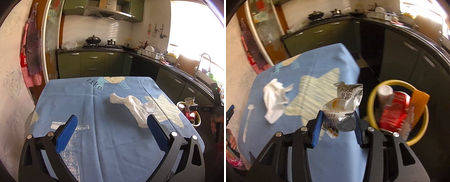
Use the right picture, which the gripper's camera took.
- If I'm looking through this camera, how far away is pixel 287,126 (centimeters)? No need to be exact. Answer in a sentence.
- In camera coordinates, pixel 287,126 has a depth of 19cm.
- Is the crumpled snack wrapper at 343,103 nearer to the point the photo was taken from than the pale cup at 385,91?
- Yep.
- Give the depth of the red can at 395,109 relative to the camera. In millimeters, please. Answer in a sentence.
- The red can at 395,109 appears at a camera distance of 177mm.
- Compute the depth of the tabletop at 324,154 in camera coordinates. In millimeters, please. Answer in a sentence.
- In camera coordinates, the tabletop at 324,154 has a depth of 139mm.
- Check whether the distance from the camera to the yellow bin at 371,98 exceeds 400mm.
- Nope.
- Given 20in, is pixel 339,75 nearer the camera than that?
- Yep.
